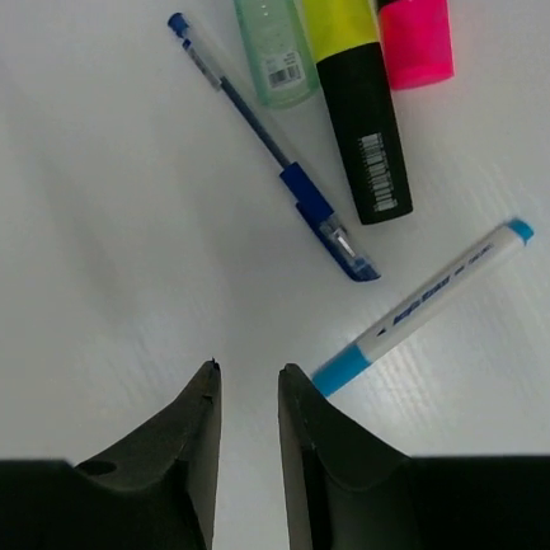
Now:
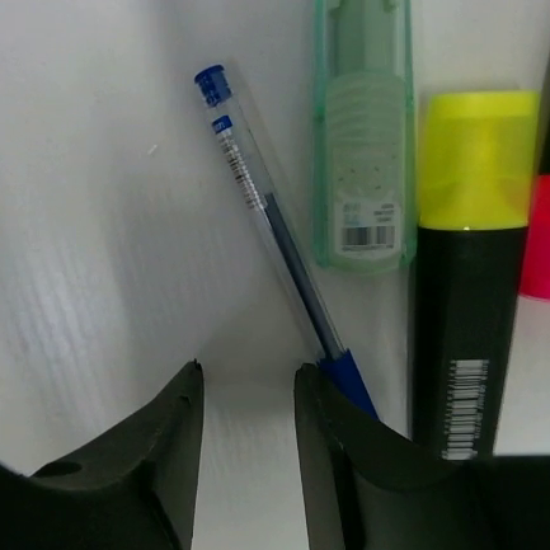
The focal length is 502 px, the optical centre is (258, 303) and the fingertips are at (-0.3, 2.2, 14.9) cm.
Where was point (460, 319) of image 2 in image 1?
[354, 110]
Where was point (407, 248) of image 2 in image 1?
[312, 78]
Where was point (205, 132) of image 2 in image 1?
[179, 53]
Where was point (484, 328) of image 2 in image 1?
[370, 111]
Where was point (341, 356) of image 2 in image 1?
[291, 165]
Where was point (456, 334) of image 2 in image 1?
[354, 119]
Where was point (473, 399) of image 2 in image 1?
[380, 162]
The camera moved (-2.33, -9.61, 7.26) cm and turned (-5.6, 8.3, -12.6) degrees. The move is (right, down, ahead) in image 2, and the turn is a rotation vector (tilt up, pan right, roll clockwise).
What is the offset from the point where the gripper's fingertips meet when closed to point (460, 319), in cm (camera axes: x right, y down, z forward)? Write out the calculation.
Match in image 1: (354, 110)
Lens distortion: small
With the camera's turn undone = (354, 110) rotated by (5.6, -8.3, 12.6) degrees = (329, 76)
Parallax in y = 76 - 319 = -243 px
Pixels from centre = 76 - 303 = -227 px
Depth = (focal length * move down - pixels from centre * move ahead) / parallax = (502 * (-9.61) - (-227) * 7.26) / (-243) = (-4824.22 - (-1648.02)) / (-243) = -3176.2 / (-243) = 13.1 cm
Right of the camera = (x - centre x) * depth / focal length = (460 - 258) * 13.1 / 502 = 5.3 cm
Down from the camera = (y - centre y) * depth / focal length = (319 - 303) * 13.1 / 502 = 0.4 cm
Offset = (right, down, depth) - fingertips = (5.3, 0.4, 13.1) - (-0.3, 2.2, 14.9) = (5.6, -1.8, -1.8) cm
Is that point where the fingertips would close? no
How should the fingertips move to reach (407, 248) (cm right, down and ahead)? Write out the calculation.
Match in image 1: (312, 78)
Lens distortion: small
With the camera's turn undone = (312, 78) rotated by (5.6, -8.3, 12.6) degrees = (295, 30)
Parallax in y = 30 - 248 = -218 px
Pixels from centre = 30 - 303 = -273 px
Depth = (focal length * move down - pixels from centre * move ahead) / parallax = (502 * (-9.61) - (-273) * 7.26) / (-218) = (-4824.22 - (-1981.98)) / (-218) = -2842.24 / (-218) = 13.0 cm
Right of the camera = (x - centre x) * depth / focal length = (407 - 258) * 13.0 / 502 = 3.9 cm
Down from the camera = (y - centre y) * depth / focal length = (248 - 303) * 13.0 / 502 = -1.4 cm
Offset = (right, down, depth) - fingertips = (3.9, -1.4, 13.0) - (-0.3, 2.2, 14.9) = (4.2, -3.6, -1.9) cm
Is that point where the fingertips would close? no
